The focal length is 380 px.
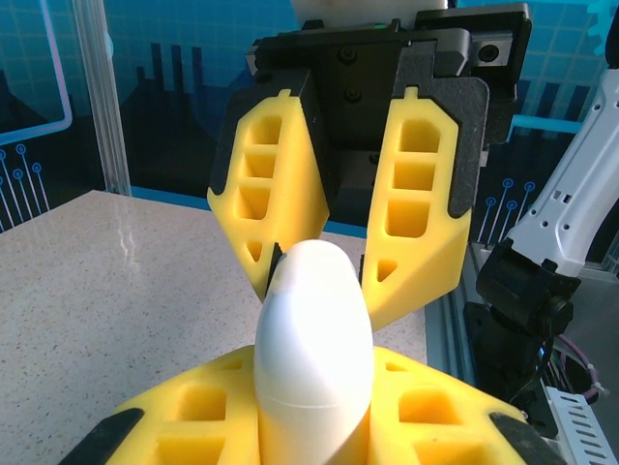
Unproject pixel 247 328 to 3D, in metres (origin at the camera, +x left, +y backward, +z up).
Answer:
(0.079, -0.475, -0.122)

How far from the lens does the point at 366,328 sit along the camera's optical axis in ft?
0.22

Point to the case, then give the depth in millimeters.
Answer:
(314, 339), 60 millimeters

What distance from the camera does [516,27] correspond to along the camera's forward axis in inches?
4.51

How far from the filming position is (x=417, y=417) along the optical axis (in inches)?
2.71

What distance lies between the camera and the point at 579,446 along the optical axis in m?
0.36

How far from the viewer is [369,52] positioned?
12.0 cm

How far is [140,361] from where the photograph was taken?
41.6 centimetres

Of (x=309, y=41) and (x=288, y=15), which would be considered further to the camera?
(x=288, y=15)

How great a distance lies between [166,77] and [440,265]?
775 mm

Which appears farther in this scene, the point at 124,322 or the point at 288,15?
the point at 288,15

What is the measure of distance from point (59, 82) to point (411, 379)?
2.745 ft

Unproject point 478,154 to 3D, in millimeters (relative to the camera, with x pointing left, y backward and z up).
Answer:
(-42, -94, 19)

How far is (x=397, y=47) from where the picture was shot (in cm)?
11.6

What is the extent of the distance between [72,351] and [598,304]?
29.19 inches

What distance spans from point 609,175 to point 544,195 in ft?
0.18

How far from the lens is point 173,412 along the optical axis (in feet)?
0.21

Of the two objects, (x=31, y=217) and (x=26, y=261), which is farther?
(x=31, y=217)
